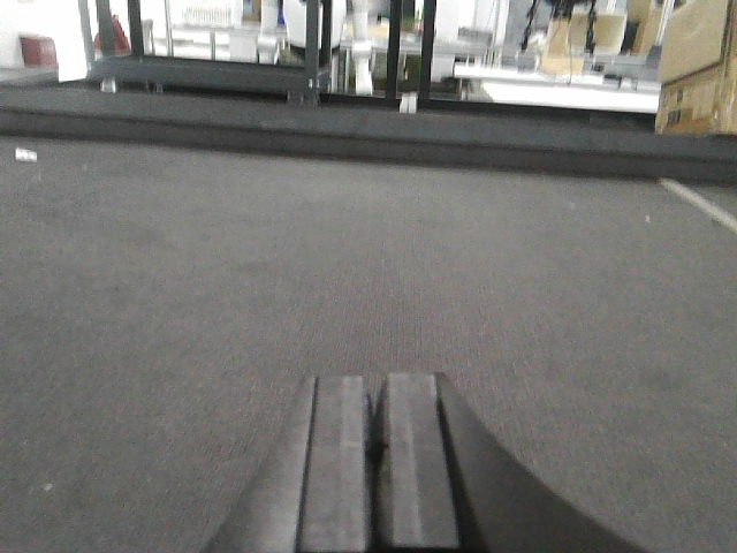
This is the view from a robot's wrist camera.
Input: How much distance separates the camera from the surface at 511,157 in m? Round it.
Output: 0.93
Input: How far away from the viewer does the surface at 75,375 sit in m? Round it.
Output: 0.38
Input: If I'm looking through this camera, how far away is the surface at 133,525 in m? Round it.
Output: 0.28
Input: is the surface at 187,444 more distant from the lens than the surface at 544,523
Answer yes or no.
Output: Yes
